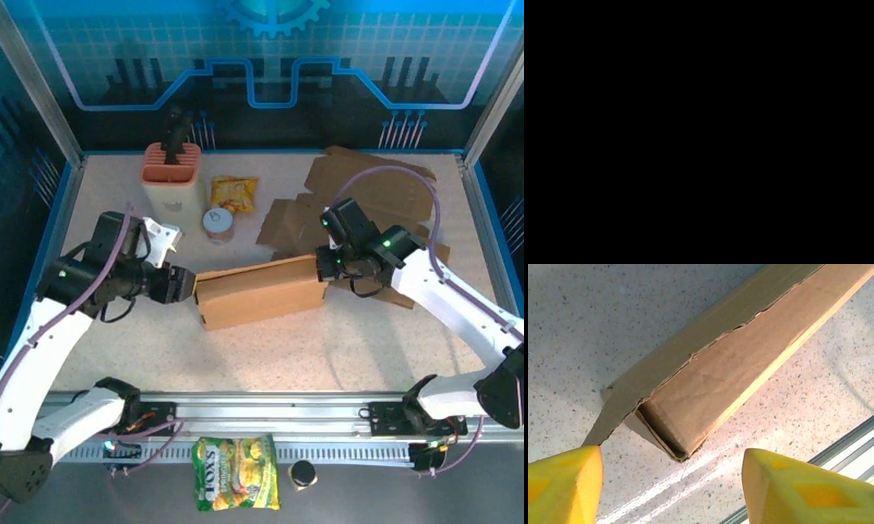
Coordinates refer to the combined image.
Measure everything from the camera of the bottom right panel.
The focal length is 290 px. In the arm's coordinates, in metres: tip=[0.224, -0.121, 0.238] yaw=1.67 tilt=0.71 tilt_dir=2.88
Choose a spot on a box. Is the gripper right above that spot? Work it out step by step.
Box: pixel (743, 356)
Where the gripper would land: (611, 426)
Gap right in the image ≈ 0.062 m
Gap up in the image ≈ 0.048 m
Image right, in the arm's axes = (cos(yaw), sin(yaw)) = (cos(1.67), sin(1.67)) = (-0.099, 0.995)
Image up, in the arm's axes = (-sin(yaw), cos(yaw)) = (-0.995, -0.099)
Move = gap right · image right + gap up · image up = 0.062 · (-0.099, 0.995) + 0.048 · (-0.995, -0.099) = (-0.054, 0.057) m
Target = tip + move = (0.224, -0.121) + (-0.054, 0.057) = (0.170, -0.064) m
Length of the move = √((-0.054)² + 0.057²) = 0.079 m
Lined up (within 0.02 m)? 0.079 ≥ 0.02, so no
